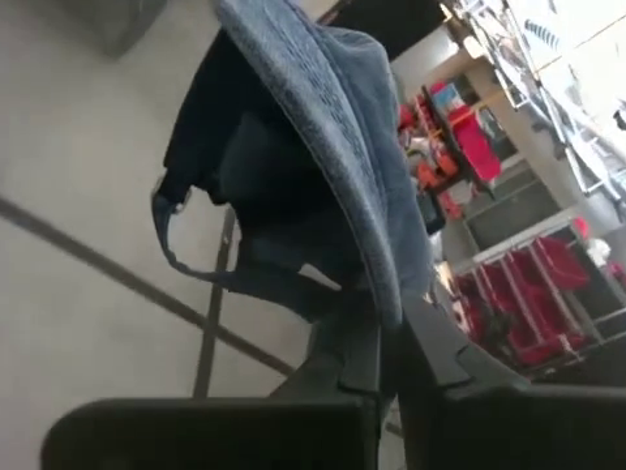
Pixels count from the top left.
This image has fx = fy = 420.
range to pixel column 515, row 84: 435 centimetres
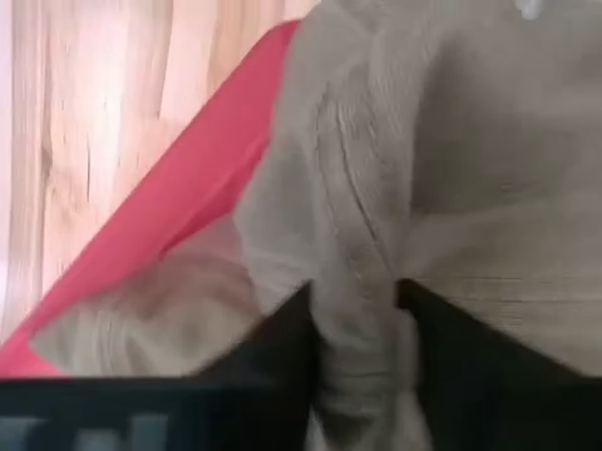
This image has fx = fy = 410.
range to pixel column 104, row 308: 18 centimetres
